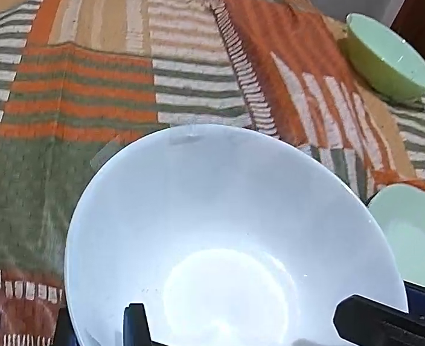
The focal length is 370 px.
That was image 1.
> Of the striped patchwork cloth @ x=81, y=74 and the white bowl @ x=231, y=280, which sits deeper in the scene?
the striped patchwork cloth
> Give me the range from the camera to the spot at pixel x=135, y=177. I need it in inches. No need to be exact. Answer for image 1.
around 6 inches
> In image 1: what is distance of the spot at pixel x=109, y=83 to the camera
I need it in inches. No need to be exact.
around 12 inches
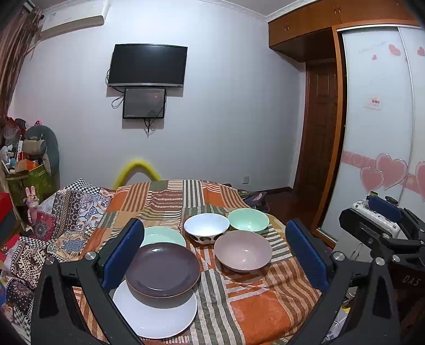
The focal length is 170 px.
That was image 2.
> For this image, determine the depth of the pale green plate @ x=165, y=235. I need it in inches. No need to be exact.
around 21 inches
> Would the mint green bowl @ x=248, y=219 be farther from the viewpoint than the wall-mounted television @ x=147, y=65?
no
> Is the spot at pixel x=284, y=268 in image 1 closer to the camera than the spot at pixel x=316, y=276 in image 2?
no
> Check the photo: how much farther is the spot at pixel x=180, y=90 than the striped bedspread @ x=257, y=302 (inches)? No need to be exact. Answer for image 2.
around 48 inches
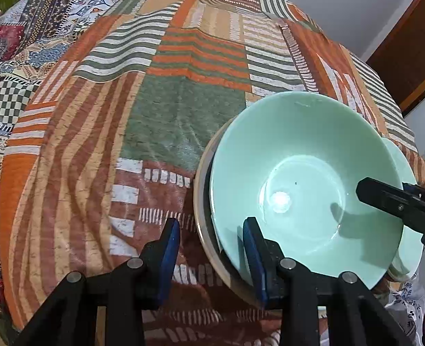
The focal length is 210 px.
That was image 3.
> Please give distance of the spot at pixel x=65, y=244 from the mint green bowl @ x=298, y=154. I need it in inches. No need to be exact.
around 7 inches
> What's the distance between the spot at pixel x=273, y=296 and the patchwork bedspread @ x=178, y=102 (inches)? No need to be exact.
around 7 inches
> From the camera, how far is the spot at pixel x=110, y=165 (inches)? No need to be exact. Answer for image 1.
around 6 inches
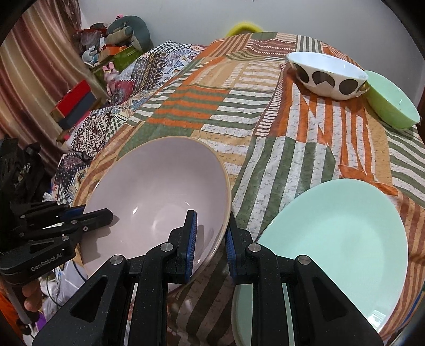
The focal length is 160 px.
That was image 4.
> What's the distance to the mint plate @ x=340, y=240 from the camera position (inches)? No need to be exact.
around 4 inches
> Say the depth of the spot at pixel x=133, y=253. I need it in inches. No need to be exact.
around 6 inches
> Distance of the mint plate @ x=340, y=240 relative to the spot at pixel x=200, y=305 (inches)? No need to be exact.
around 5 inches
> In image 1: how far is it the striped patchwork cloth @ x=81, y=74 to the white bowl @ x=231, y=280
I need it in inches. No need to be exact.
around 8 inches
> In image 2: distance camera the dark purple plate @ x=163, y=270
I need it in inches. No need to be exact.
around 15 inches
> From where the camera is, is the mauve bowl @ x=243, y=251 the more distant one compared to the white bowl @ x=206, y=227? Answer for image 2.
no
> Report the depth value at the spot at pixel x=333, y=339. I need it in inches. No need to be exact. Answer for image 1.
around 6 inches
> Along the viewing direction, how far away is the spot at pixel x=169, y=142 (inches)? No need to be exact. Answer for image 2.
around 65 inches
